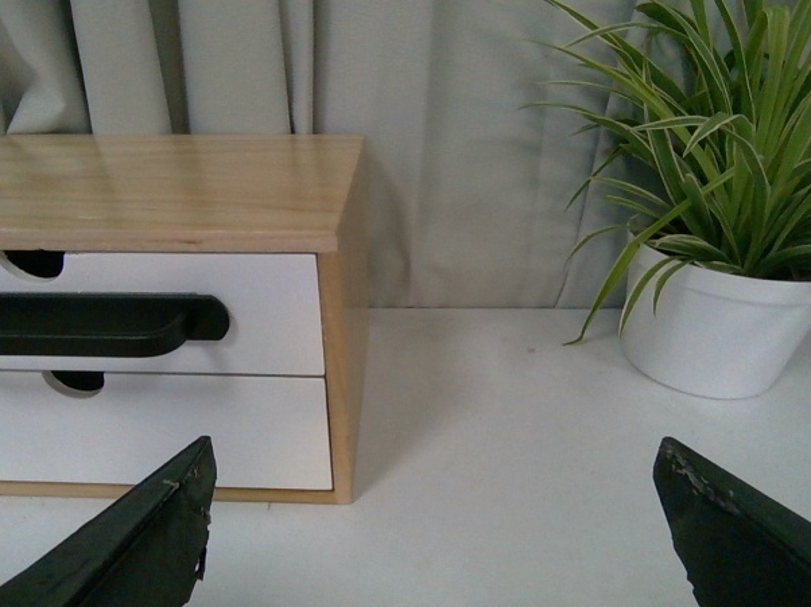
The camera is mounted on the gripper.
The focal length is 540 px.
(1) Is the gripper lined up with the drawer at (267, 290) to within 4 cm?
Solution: no
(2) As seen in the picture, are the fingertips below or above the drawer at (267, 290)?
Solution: below
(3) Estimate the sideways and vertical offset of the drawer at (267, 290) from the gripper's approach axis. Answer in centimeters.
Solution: 7.0 cm to the left; 5.9 cm down
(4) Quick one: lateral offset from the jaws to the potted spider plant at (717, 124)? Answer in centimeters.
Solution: 18.4 cm to the right
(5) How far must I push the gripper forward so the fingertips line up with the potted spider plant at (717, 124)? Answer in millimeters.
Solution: 247 mm
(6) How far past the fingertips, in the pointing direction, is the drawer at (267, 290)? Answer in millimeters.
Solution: 190 mm
